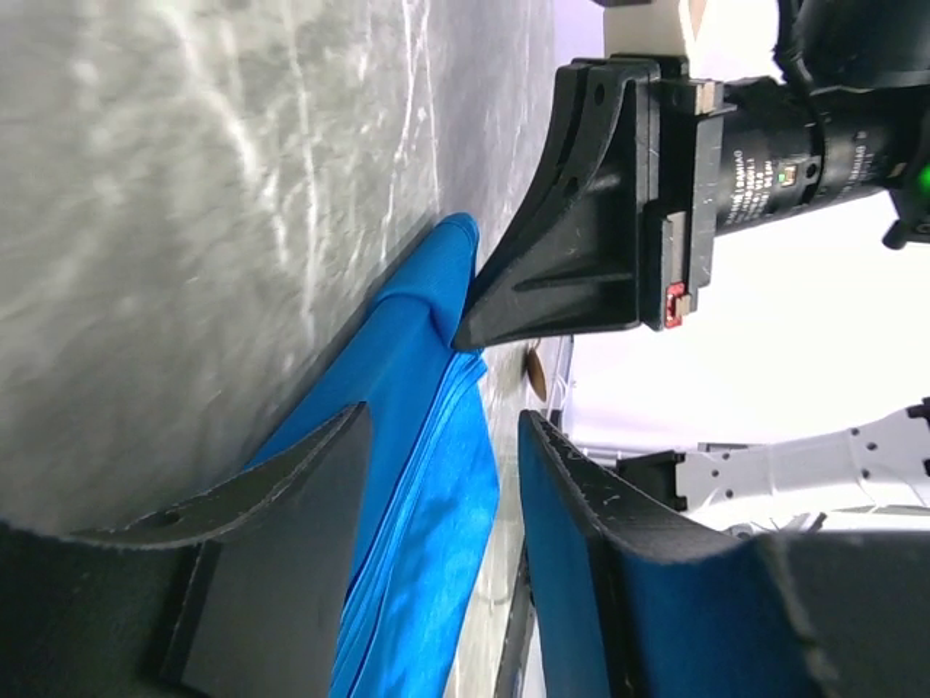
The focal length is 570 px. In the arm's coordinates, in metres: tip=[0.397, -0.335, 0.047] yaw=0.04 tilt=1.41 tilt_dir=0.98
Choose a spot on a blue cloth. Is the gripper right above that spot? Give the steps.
Blue cloth: at (430, 490)
Going straight down, the gripper lands at: (335, 416)
Error right in the image ≈ 0.082 m
Error up in the image ≈ -0.036 m
Image right, in the arm's axes = (cos(yaw), sin(yaw)) = (cos(0.04), sin(0.04)) = (0.999, 0.040)
Image up, in the arm's axes = (-sin(yaw), cos(yaw)) = (-0.040, 0.999)
Move = error right · image right + error up · image up = 0.082 · (0.999, 0.040) + (-0.036) · (-0.040, 0.999) = (0.083, -0.033) m
Goal = tip + move = (0.397, -0.335) + (0.083, -0.033) = (0.480, -0.368) m
Distance to move = √(0.083² + (-0.033)²) = 0.089 m
Lined up (within 0.02 m)? 0.089 ≥ 0.02, so no
